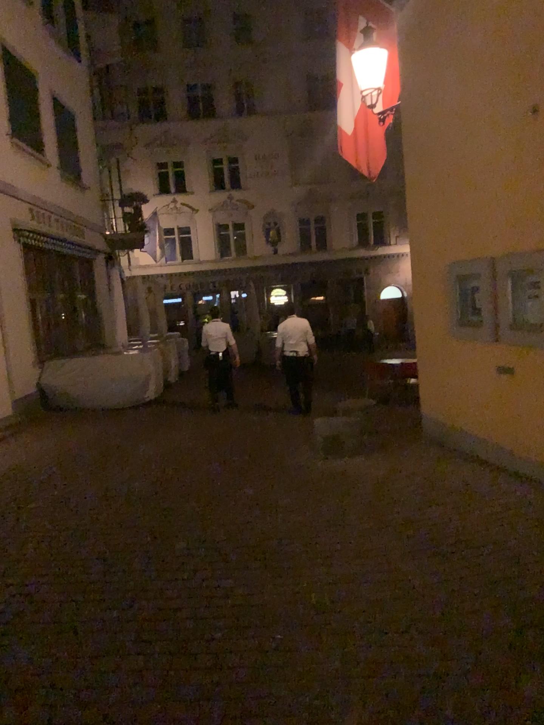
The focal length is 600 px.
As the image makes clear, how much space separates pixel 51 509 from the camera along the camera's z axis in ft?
15.2

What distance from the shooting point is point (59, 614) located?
9.96 ft

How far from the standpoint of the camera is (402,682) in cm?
237

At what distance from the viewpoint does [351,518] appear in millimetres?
4219

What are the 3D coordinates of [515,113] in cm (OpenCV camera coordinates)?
(181, -179, 446)

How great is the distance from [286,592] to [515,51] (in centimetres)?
402

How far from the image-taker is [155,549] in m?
3.81

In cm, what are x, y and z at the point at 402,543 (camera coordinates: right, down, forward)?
(81, 116, 369)

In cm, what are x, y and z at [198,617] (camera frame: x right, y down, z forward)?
(-35, 128, 294)

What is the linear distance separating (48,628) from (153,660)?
64 cm

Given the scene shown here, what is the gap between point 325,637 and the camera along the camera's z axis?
2.70 m

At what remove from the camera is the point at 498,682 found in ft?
7.60

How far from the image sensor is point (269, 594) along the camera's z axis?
124 inches

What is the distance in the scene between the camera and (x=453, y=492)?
14.8 feet
